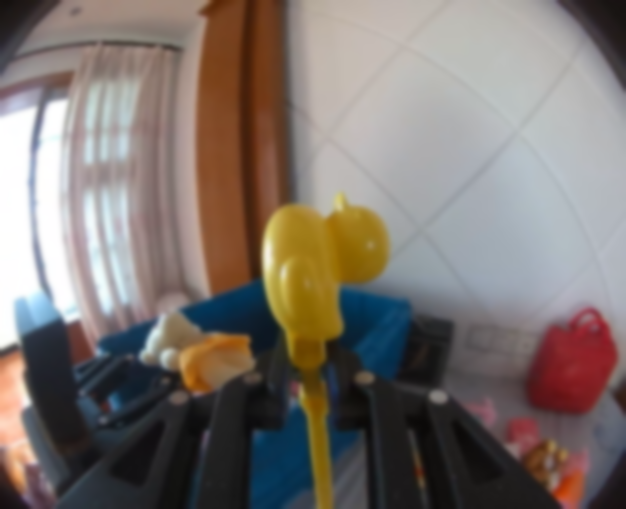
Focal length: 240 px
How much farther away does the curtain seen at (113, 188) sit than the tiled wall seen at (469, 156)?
420 mm.
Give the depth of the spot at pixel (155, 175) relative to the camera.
1112 mm.
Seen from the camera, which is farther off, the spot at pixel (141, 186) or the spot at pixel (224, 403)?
The spot at pixel (141, 186).
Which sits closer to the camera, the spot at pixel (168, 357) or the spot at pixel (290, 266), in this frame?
The spot at pixel (290, 266).
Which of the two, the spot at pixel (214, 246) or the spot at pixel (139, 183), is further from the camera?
The spot at pixel (139, 183).
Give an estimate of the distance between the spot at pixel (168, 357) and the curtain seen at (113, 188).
1262 mm.
